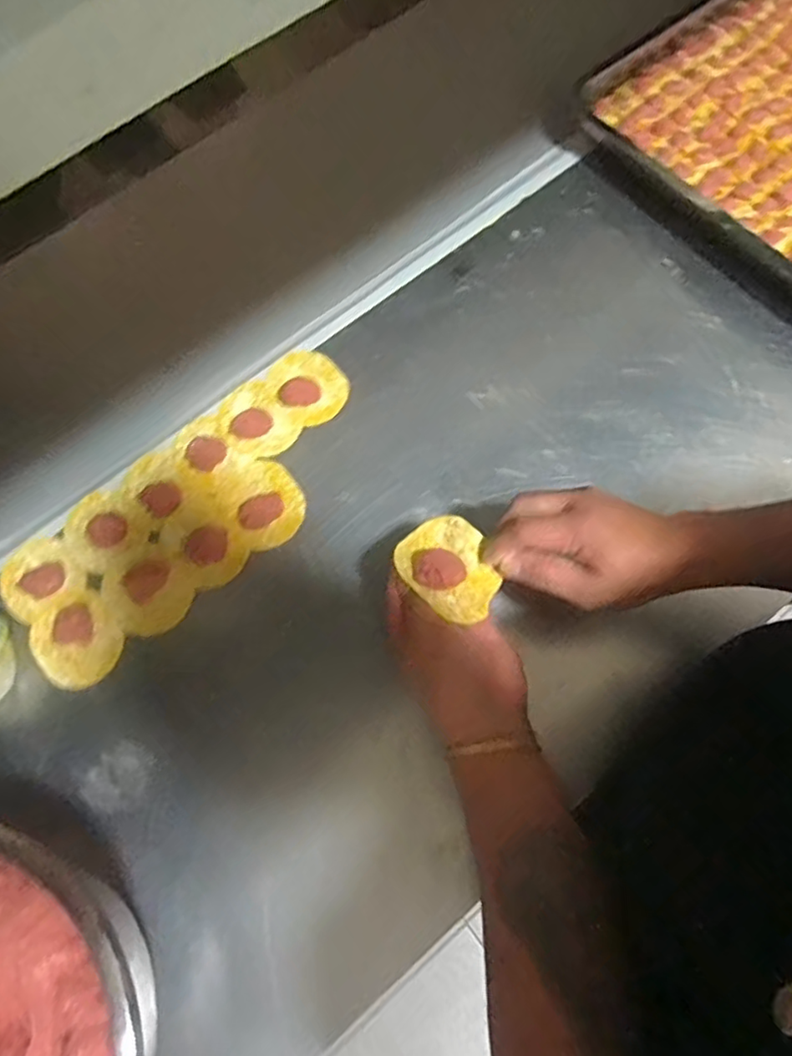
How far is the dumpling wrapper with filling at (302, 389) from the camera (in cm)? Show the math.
Edge pixels: (283, 356), (335, 417)
Actual size ≈ 8.1 cm
Apparent size = sqrt((335 - 283)^2 + (417 - 356)^2) = 80 px
Focal length ≈ 610 px
Depth = focal length * actual size / apparent size = 610 * 8.1 / 80 = 61.8 cm
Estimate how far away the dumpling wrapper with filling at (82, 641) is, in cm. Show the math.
Edge pixels: (44, 609), (97, 684)
Actual size ≈ 8.3 cm
Apparent size = sqrt((97 - 44)^2 + (684 - 609)^2) = 92 px
Depth = focal length * actual size / apparent size = 610 * 8.3 / 92 = 55.0 cm
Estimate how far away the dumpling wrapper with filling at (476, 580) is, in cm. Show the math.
Edge pixels: (405, 536), (487, 618)
Actual size ≈ 8.8 cm
Apparent size = sqrt((487 - 405)^2 + (618 - 536)^2) = 116 px
Depth = focal length * actual size / apparent size = 610 * 8.8 / 116 = 46.3 cm
